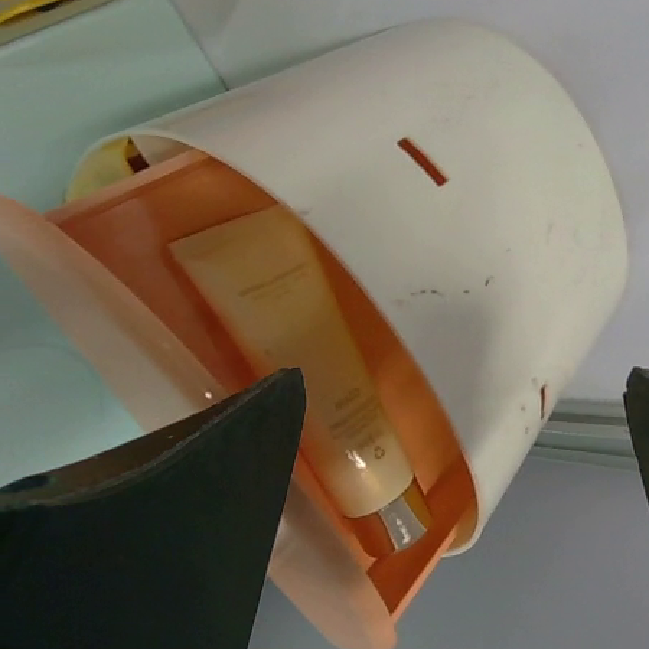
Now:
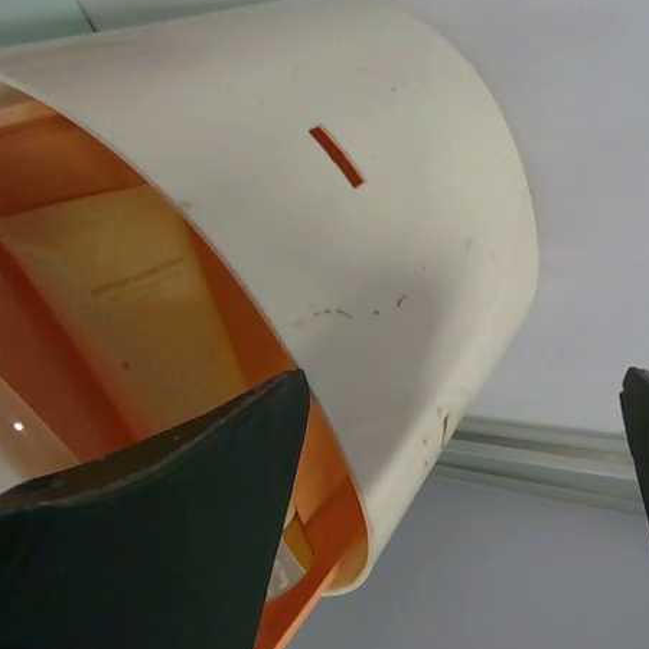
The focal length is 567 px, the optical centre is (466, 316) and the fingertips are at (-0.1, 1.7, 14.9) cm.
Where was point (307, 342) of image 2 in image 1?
[408, 319]
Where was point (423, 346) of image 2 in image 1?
[513, 322]
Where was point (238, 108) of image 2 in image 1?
[339, 131]
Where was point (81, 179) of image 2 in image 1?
[230, 206]
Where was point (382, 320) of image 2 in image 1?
[472, 299]
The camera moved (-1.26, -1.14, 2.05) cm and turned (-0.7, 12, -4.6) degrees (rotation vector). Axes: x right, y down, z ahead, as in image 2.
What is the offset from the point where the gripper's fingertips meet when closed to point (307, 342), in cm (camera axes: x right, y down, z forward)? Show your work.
Match in image 1: (408, 319)
Lens distortion: small
Corrected for the turn = (408, 319) rotated by (0.7, -12, 4.6) degrees = (284, 302)
Parallax in y = 302 - 342 = -40 px
Pixels from centre = 302 - 316 = -14 px
Depth = (focal length * move down - pixels from centre * move ahead) / parallax = (567 * (-1.14) - (-14) * 2.05) / (-40) = (-646.38 - (-28.7)) / (-40) = -617.68 / (-40) = 15.4 cm
Right of the camera = (x - centre x) * depth / focal length = (307 - 466) * 15.4 / 567 = -4.3 cm
Down from the camera = (y - centre y) * depth / focal length = (342 - 316) * 15.4 / 567 = 0.7 cm
Offset = (right, down, depth) - fingertips = (-4.3, 0.7, 15.4) - (-0.1, 1.7, 14.9) = (-4.2, -1.0, 0.5) cm
Between the fingers? maybe
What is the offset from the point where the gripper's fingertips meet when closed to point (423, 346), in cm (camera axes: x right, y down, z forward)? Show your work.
Match in image 1: (513, 322)
Lens distortion: small
Corrected for the turn = (513, 322) rotated by (0.7, -12, 4.6) degrees = (394, 314)
Parallax in y = 314 - 346 = -32 px
Pixels from centre = 314 - 316 = -2 px
Depth = (focal length * move down - pixels from centre * move ahead) / parallax = (567 * (-1.14) - (-2) * 2.05) / (-32) = (-646.38 - (-4.1)) / (-32) = -642.28 / (-32) = 20.1 cm
Right of the camera = (x - centre x) * depth / focal length = (423 - 466) * 20.1 / 567 = -1.5 cm
Down from the camera = (y - centre y) * depth / focal length = (346 - 316) * 20.1 / 567 = 1.1 cm
Offset = (right, down, depth) - fingertips = (-1.5, 1.1, 20.1) - (-0.1, 1.7, 14.9) = (-1.4, -0.6, 5.2) cm
Between the fingers? no
